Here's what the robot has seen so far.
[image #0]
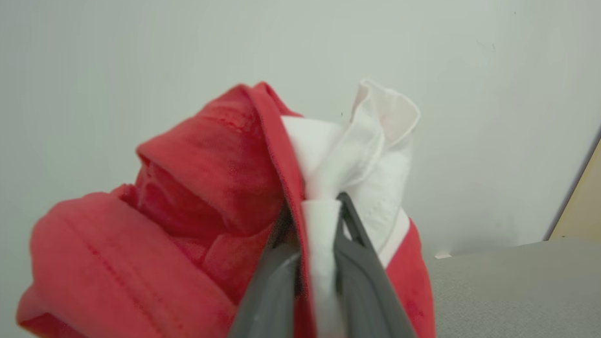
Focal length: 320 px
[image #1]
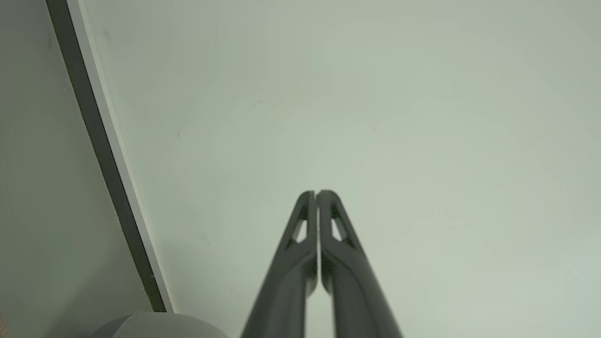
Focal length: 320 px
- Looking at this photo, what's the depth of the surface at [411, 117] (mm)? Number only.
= 621
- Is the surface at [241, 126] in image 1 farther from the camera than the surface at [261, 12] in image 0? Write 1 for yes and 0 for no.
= 1
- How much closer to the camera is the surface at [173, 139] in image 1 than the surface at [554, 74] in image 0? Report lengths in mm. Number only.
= 303
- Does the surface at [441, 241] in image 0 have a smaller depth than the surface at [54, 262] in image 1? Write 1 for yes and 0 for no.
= 0
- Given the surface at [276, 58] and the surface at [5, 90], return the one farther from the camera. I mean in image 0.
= surface at [276, 58]
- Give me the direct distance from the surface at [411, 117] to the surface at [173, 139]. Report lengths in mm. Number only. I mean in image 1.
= 493
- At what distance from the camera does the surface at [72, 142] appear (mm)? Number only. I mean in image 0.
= 483
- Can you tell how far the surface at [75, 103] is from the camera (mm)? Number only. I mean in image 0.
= 467
